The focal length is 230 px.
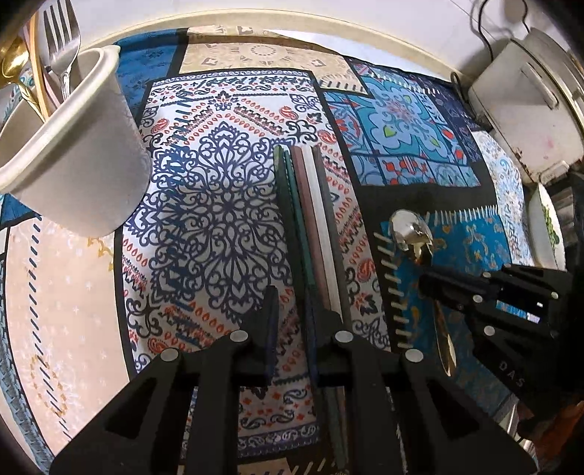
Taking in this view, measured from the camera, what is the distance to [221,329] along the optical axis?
0.386ft

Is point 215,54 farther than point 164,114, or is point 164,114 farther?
point 215,54

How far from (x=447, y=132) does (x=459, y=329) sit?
24.6cm

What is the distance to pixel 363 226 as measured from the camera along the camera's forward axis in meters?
0.156

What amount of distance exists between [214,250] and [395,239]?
0.413 feet

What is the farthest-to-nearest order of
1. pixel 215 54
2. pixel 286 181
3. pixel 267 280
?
pixel 215 54 → pixel 286 181 → pixel 267 280

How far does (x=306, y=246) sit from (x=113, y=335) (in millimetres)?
140

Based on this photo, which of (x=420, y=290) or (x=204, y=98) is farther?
(x=204, y=98)

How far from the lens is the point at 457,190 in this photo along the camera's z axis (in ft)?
0.647

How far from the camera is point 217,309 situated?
0.121 m

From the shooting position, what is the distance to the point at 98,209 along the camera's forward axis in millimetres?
94

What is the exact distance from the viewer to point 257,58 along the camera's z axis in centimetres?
19.9

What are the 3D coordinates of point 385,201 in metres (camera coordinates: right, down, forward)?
(0.073, -0.028, 0.168)

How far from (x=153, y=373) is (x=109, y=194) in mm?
98

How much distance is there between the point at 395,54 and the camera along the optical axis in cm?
25.4

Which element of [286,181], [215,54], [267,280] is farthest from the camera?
[215,54]

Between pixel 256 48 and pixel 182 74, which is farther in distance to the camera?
pixel 256 48

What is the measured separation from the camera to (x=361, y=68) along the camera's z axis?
0.233 m

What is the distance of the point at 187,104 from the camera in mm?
160

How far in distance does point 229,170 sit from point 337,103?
13.1 centimetres

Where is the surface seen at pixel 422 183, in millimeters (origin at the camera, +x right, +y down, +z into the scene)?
(122, -50, 183)

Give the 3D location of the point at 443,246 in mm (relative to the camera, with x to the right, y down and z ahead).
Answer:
(132, 8, 167)

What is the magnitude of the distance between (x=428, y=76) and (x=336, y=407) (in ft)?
1.520
